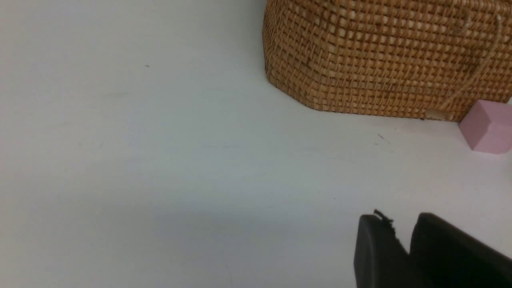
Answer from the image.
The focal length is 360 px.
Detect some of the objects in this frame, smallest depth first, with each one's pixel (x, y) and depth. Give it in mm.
1. brown wicker basket: [427, 59], 302 mm
2. pink block: [487, 127], 320 mm

